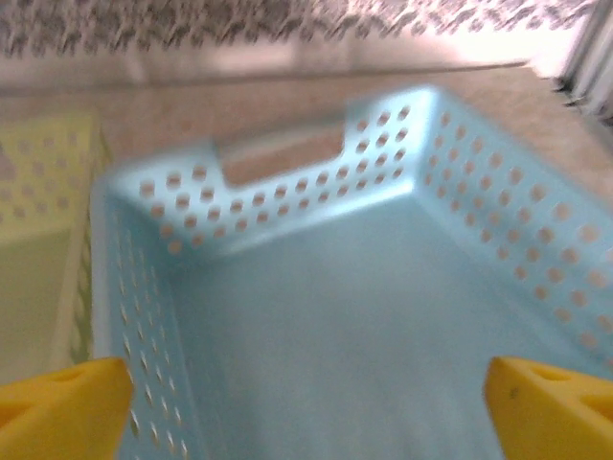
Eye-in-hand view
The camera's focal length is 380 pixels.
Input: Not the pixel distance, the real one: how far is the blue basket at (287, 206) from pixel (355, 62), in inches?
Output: 9.7
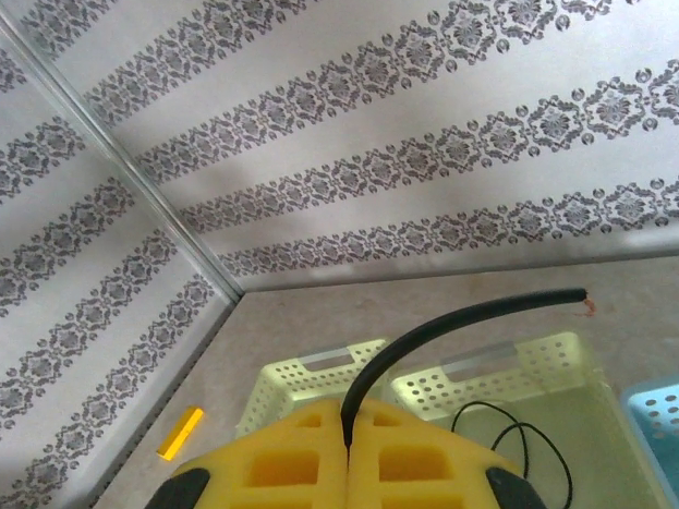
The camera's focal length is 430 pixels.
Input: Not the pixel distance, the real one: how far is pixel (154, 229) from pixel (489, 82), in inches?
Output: 28.1
